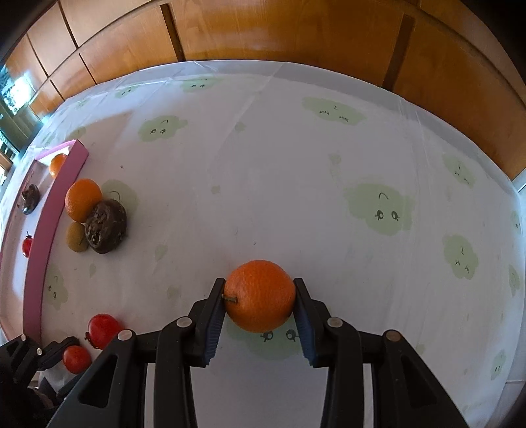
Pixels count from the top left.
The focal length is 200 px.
- Counting sideways only, which of the red tomato near (103, 327) or the orange near (263, 288) sits farther from the right side of the frame?
(1) the red tomato (2) the orange
- 1
- From which side of the photo should a sideways-moving cover start so that the orange near (263, 288) stays visible longer than the red tomato near (103, 327), left or right?
(1) right (2) left
- 2
- In a top-to-bottom list of what's in the photo, would the red tomato near (103, 327) be placed after the dark wrinkled fruit near (105, 230)?
(1) yes (2) no
- 1
